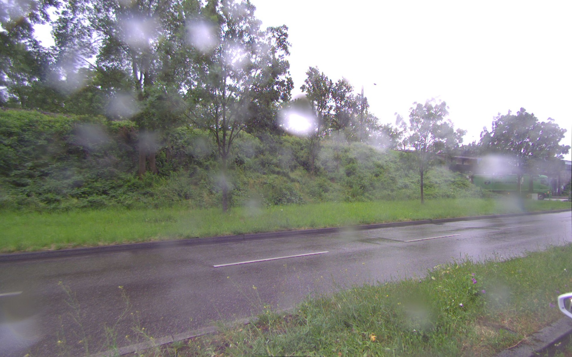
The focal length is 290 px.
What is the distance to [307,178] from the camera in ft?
73.0

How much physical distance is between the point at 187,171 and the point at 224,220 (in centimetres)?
763

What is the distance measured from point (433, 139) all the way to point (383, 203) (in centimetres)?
515

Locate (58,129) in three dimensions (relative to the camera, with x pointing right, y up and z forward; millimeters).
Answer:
(-13825, 2976, 17646)

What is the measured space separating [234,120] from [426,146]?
14.7 meters

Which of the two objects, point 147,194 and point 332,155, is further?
point 332,155

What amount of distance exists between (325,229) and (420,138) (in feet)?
37.6

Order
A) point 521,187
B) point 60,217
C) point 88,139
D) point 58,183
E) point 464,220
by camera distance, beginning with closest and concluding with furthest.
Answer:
point 60,217
point 58,183
point 464,220
point 88,139
point 521,187

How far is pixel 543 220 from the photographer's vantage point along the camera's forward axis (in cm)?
1399

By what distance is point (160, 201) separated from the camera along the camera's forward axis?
14695 millimetres

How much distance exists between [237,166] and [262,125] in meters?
9.30

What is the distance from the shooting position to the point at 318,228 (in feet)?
36.6

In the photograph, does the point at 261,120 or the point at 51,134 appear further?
the point at 51,134

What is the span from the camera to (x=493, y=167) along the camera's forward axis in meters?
29.0

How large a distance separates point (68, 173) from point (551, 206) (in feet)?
110

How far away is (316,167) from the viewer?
2462cm

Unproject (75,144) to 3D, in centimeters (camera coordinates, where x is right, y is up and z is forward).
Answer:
(-1209, 197, 1667)

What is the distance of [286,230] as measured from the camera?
34.6 ft

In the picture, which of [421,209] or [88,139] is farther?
[88,139]

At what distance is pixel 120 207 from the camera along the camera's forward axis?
13.2 m

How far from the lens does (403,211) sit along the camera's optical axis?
14.9 m

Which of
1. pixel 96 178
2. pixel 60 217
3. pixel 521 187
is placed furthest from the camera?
pixel 521 187

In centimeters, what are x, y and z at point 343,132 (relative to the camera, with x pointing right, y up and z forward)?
(1505, 1254, 7994)
